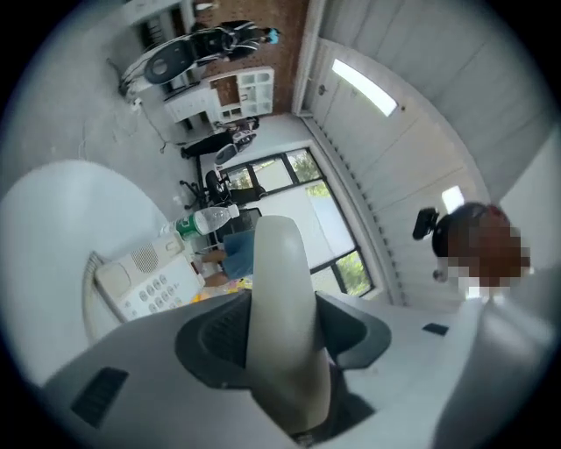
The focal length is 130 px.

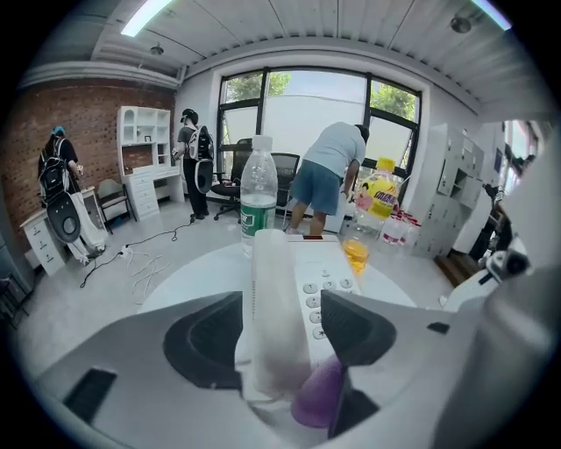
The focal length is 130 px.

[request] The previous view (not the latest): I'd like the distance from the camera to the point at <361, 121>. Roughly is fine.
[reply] 5 ft
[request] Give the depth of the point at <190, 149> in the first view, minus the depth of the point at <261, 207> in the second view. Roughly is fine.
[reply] 5 ft
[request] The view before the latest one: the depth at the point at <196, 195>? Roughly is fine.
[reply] 6 ft
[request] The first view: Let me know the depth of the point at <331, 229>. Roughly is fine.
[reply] 9 ft
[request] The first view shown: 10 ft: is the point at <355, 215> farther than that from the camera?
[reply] No
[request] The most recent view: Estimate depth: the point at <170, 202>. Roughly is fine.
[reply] 8 ft
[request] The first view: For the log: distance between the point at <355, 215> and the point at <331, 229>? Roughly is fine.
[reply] 2 ft
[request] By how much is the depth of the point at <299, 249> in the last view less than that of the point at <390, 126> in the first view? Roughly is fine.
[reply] 3 ft
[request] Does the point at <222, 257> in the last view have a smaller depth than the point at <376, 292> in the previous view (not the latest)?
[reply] Yes
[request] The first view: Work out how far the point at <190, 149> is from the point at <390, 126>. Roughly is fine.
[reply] 10 ft
